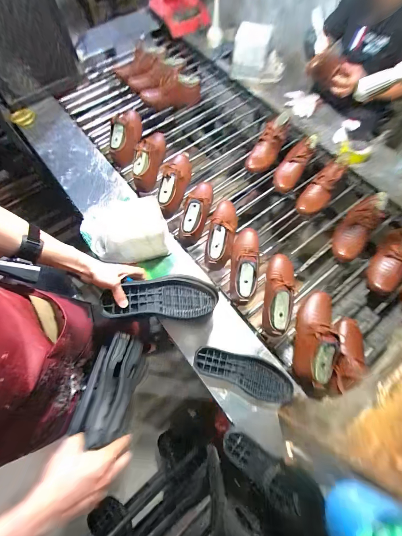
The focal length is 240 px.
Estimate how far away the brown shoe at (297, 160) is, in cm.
95.1
